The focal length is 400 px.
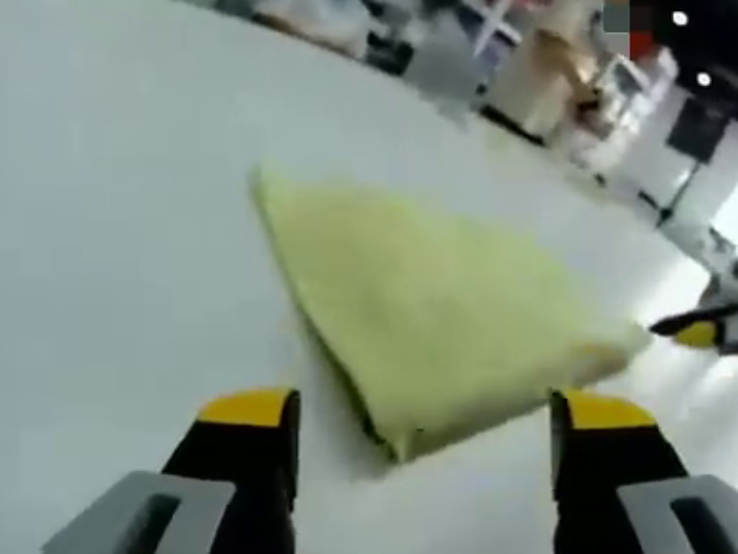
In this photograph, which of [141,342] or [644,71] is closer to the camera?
[141,342]

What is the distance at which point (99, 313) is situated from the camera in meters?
0.148

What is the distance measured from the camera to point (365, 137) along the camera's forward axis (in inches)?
19.56

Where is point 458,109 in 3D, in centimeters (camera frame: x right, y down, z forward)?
(26.2, -50.2, 111.5)

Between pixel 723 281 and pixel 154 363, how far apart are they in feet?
1.790

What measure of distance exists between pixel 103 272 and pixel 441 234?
0.286m

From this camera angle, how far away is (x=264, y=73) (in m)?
0.525

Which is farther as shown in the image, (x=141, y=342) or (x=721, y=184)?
(x=721, y=184)

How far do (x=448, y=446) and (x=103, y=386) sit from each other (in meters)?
0.155

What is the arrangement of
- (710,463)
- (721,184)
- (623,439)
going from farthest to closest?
(721,184) → (710,463) → (623,439)

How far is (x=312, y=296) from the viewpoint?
0.224 meters

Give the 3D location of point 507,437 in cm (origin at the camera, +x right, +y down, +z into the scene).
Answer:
(7.3, 9.1, 20.3)

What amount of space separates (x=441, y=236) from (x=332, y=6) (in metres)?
1.527

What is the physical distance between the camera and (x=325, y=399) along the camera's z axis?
177mm

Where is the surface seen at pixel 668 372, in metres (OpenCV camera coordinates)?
(0.339, 0.127, 0.367)

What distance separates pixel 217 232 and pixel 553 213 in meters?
0.621

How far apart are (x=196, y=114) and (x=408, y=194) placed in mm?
229

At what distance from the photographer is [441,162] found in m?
0.575

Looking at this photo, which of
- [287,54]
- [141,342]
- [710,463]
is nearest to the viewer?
[141,342]

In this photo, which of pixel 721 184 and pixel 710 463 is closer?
pixel 710 463

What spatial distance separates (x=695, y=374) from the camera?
39.7 cm

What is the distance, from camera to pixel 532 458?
0.196m

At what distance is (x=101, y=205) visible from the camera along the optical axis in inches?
7.51
